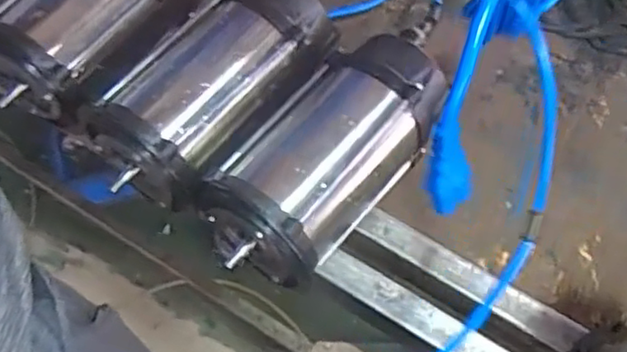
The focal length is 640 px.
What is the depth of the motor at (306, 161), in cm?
63.3
